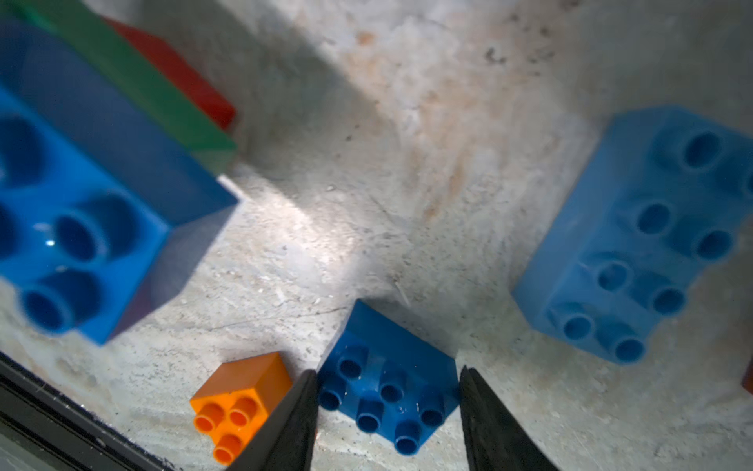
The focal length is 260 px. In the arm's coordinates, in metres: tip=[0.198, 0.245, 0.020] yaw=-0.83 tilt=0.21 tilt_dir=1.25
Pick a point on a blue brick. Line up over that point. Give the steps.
Blue brick: at (386, 392)
Spot straight below the gripper: (382, 384)
Gap right in the picture ~ 0.002 m
Gap up in the picture ~ 0.001 m
Picture right, in the arm's axes = (cos(yaw), sin(yaw)) = (cos(-0.83), sin(-0.83)) = (0.675, -0.738)
Picture up, in the arm's axes = (-sin(yaw), cos(yaw)) = (0.738, 0.675)
Move = gap right * picture right + gap up * picture up = 0.002 * (0.675, -0.738) + 0.001 * (0.738, 0.675) = (0.002, -0.001) m
New position = tip + move = (0.198, 0.245) + (0.002, -0.001) = (0.200, 0.244) m
Distance to move = sqrt(0.002**2 + (-0.001)**2) = 0.002 m
Lined up to begin with (within 0.02 m)? 0.002 < 0.02, so yes
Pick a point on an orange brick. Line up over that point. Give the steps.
Orange brick: at (240, 399)
Spot straight below the gripper: (382, 384)
Gap right in the picture ~ -0.056 m
Gap up in the picture ~ -0.012 m
Picture right, in the arm's axes = (cos(yaw), sin(yaw)) = (cos(-0.83), sin(-0.83)) = (0.675, -0.738)
Picture up, in the arm's axes = (-sin(yaw), cos(yaw)) = (0.738, 0.675)
Move = gap right * picture right + gap up * picture up = -0.056 * (0.675, -0.738) + (-0.012) * (0.738, 0.675) = (-0.047, 0.033) m
New position = tip + move = (0.198, 0.245) + (-0.047, 0.033) = (0.151, 0.278) m
Distance to move = sqrt((-0.047)**2 + 0.033**2) = 0.057 m
Lined up to begin with (within 0.02 m)? 0.057 >= 0.02, so no
